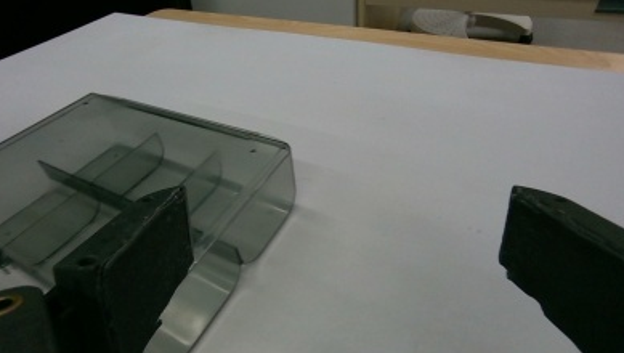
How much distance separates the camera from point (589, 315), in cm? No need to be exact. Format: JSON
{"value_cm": 7}

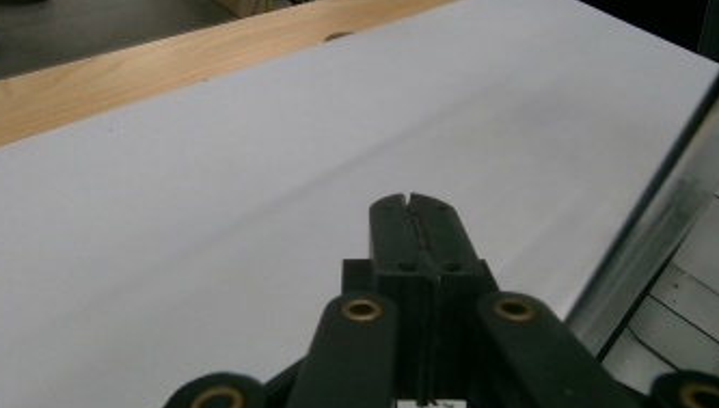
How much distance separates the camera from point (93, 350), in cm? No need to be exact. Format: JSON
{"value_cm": 17}

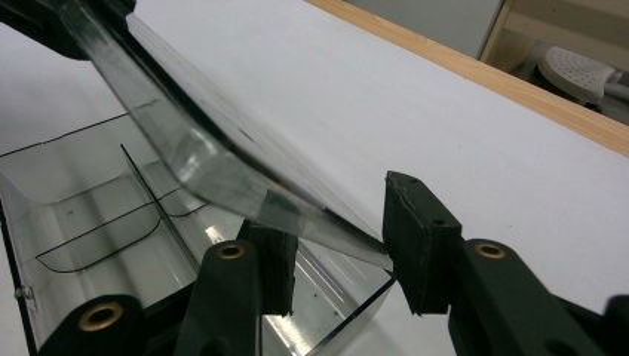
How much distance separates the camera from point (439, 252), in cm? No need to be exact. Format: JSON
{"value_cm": 7}

